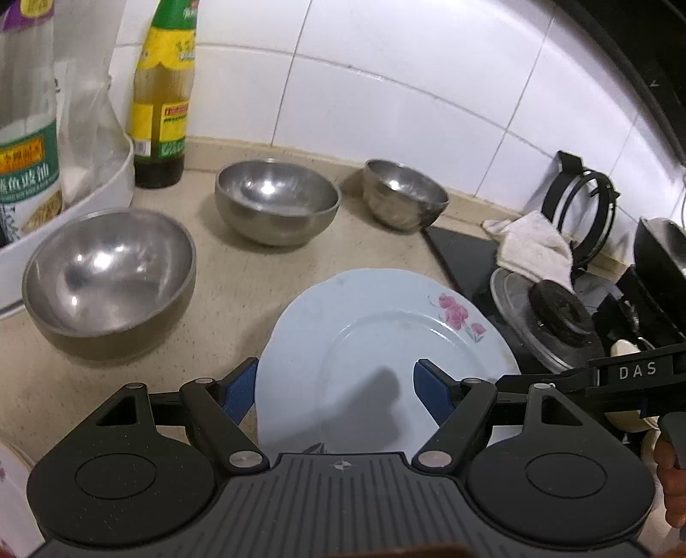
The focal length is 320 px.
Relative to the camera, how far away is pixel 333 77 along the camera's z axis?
0.33 meters

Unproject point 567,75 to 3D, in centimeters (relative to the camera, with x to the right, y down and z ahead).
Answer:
(36.1, -34.5, 32.8)

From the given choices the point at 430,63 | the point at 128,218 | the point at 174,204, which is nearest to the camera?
the point at 128,218

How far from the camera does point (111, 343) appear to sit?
126mm

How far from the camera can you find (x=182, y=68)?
0.23 m

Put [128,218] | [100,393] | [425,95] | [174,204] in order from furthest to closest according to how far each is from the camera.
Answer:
[425,95]
[174,204]
[128,218]
[100,393]

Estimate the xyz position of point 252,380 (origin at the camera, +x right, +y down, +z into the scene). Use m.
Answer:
(-0.037, 0.037, 0.126)

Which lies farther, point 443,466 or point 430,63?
point 430,63

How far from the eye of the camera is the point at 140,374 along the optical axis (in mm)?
159

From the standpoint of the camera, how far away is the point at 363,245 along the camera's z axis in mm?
337

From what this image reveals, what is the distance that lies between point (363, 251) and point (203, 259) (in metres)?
0.16

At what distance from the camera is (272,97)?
13.10 inches

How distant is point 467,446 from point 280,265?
0.757 feet

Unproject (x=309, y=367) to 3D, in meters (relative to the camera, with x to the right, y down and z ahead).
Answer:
(-0.015, 0.036, 0.149)

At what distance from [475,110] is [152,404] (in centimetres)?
48.0

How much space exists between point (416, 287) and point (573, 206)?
55.7cm

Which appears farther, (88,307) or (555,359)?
(555,359)

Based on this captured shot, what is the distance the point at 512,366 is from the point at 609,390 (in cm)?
8.1

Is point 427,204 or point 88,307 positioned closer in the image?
point 88,307

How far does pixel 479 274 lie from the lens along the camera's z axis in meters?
0.36

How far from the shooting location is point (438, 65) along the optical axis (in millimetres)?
325

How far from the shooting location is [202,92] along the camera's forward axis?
0.31 m

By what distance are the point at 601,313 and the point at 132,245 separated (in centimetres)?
63.3
